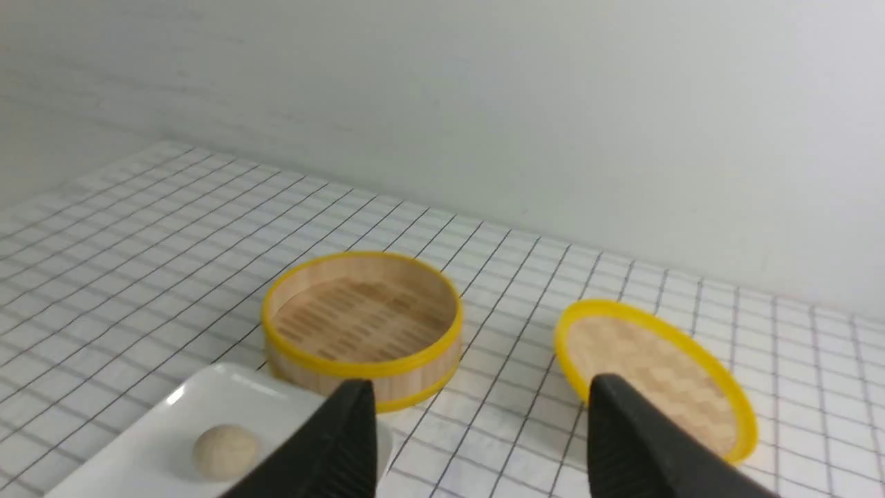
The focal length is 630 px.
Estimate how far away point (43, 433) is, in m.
0.599
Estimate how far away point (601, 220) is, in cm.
94.8
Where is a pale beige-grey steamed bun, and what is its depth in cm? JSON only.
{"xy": [225, 447], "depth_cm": 55.4}
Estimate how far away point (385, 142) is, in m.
1.041
